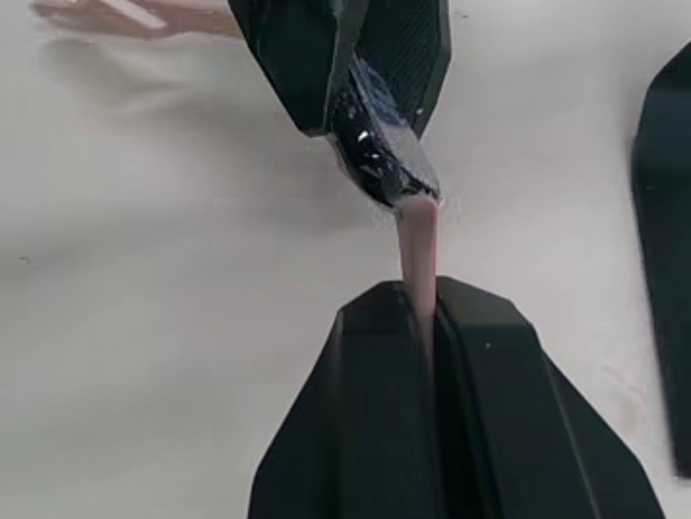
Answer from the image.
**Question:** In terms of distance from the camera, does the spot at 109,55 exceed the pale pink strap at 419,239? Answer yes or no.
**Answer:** yes

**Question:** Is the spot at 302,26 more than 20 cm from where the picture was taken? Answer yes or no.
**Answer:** no

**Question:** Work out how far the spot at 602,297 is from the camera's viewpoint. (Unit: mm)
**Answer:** roughly 213 mm

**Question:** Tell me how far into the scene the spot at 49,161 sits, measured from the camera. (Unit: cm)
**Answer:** roughly 19.2 cm

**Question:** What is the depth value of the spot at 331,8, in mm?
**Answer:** roughly 120 mm

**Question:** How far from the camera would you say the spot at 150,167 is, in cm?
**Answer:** roughly 19.7 cm

